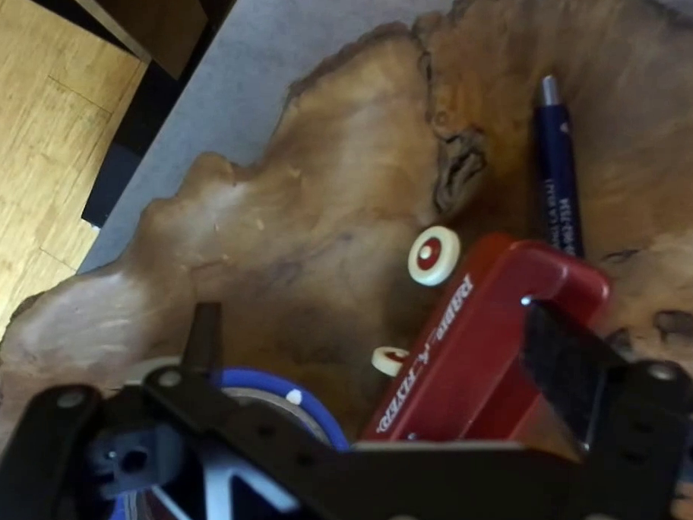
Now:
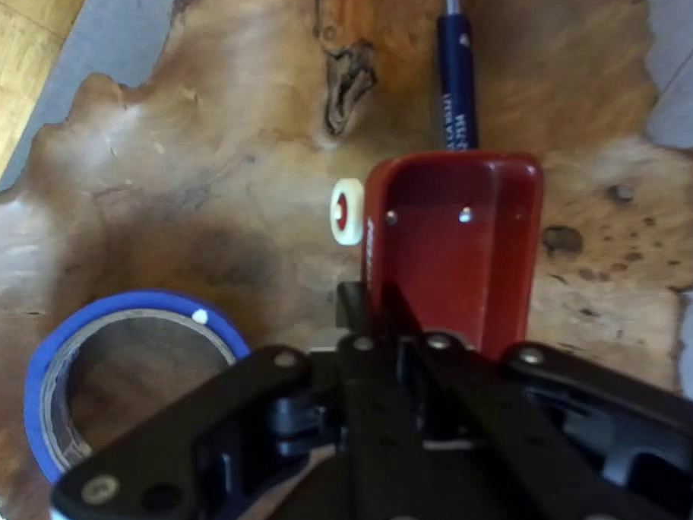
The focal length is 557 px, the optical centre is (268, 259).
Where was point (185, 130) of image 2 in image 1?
[286, 207]
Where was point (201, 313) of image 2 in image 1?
[296, 393]
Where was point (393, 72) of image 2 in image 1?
[500, 156]
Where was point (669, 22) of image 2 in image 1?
out of view
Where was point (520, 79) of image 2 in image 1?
[626, 164]
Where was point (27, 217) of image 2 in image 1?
[126, 290]
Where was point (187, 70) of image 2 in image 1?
[295, 150]
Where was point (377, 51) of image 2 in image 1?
[486, 136]
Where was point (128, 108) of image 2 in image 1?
[236, 185]
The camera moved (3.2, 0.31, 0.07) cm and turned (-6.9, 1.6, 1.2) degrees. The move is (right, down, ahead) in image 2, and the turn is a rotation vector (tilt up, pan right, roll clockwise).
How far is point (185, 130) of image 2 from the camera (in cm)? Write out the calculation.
Same point in image 1: (286, 207)
Lens distortion: small
Without the rotation = (286, 207) rotated by (6.9, -1.6, -1.2) degrees = (269, 138)
Shift in x = 269 − 185 = 84 px
Pixels from centre = 269 − 268 = 1 px
Depth = (focal length × move right − pixels from centre × move ahead) ÷ shift = (557 × 3.2 − 1 × 0.07) ÷ 84 = (1782.4 − 0.07) ÷ 84 = 1782.33 ÷ 84 = 21.2 cm
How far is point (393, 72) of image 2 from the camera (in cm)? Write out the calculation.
Same point in image 1: (500, 156)
Lens distortion: small
Without the rotation = (500, 156) rotated by (6.9, -1.6, -1.2) degrees = (486, 81)
Shift in x = 486 − 393 = 93 px
Pixels from centre = 486 − 268 = 218 px
Depth = (focal length × move right − pixels from centre × move ahead) ÷ shift = (557 × 3.2 − 218 × 0.07) ÷ 93 = (1782.4 − 15.26) ÷ 93 = 1767.14 ÷ 93 = 19.0 cm
